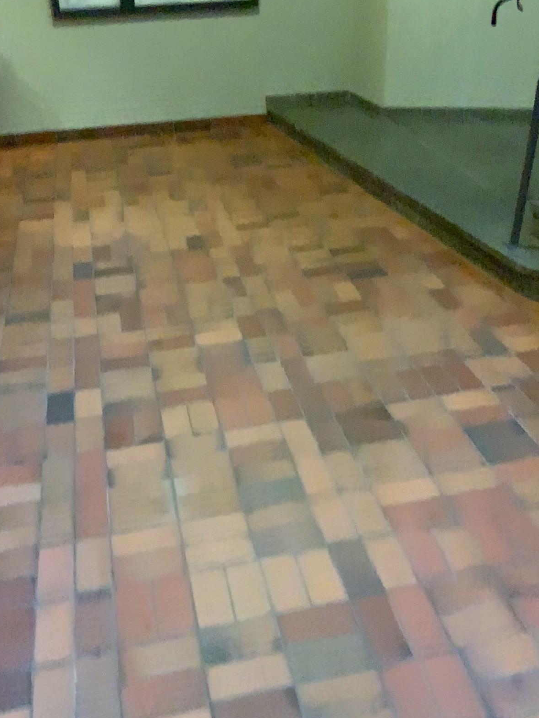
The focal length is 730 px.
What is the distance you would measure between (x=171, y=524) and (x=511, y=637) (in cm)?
98

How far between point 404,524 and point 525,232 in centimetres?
187

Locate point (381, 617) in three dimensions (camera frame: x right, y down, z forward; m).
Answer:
(0.28, 0.66, 1.84)

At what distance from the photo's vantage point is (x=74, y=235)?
4.01 metres

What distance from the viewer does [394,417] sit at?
2559mm

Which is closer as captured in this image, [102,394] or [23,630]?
[23,630]

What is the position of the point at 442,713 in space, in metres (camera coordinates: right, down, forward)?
(0.39, 0.79, 1.61)

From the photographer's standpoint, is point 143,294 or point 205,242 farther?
point 205,242

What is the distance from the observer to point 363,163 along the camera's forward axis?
460 centimetres

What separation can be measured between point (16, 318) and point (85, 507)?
133 cm

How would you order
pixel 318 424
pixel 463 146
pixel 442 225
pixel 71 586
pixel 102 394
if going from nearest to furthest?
pixel 71 586
pixel 318 424
pixel 102 394
pixel 442 225
pixel 463 146

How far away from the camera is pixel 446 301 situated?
3269 mm

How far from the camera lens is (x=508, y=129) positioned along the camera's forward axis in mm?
4761

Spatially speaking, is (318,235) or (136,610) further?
(318,235)

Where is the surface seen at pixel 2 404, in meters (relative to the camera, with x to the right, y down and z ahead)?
(-0.98, 0.17, 2.68)

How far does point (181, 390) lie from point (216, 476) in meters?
0.51

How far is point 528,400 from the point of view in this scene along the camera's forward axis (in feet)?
8.58

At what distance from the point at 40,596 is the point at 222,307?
65.3 inches

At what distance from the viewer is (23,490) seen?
7.47 ft

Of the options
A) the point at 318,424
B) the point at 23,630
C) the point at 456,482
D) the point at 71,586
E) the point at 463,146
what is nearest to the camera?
the point at 23,630

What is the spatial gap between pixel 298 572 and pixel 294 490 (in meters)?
0.33

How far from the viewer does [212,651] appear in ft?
5.79

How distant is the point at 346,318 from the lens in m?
3.17
